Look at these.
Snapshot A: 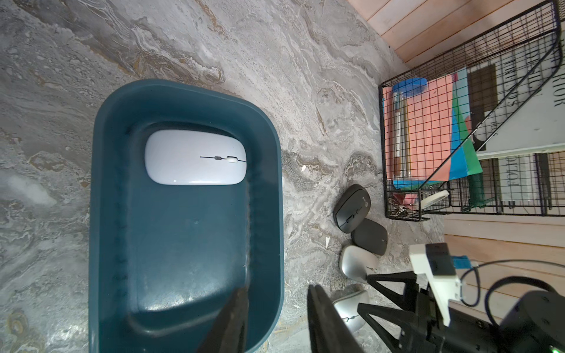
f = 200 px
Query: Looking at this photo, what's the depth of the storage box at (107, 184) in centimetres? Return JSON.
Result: {"answer_cm": 15.9}
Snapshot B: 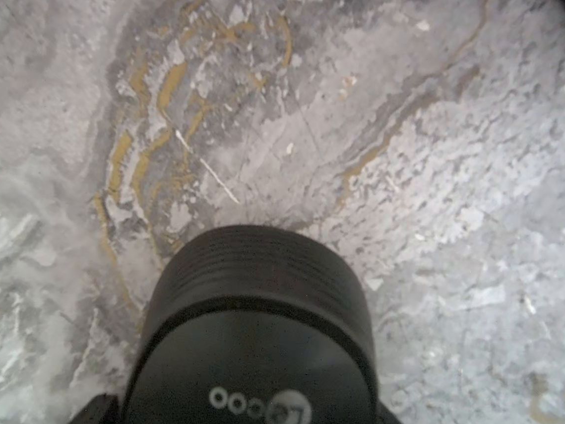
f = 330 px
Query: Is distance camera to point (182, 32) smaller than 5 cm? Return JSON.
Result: {"answer": false}
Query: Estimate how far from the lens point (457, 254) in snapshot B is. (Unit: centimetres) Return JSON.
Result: {"answer_cm": 10.4}
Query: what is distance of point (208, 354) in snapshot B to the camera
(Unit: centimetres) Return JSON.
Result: {"answer_cm": 6.5}
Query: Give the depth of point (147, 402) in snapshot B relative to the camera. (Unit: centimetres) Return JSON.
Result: {"answer_cm": 6.6}
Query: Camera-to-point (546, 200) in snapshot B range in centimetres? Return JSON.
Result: {"answer_cm": 10.8}
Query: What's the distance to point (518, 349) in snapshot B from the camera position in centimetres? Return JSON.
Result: {"answer_cm": 10.6}
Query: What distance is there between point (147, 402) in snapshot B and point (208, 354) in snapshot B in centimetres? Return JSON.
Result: {"answer_cm": 1.7}
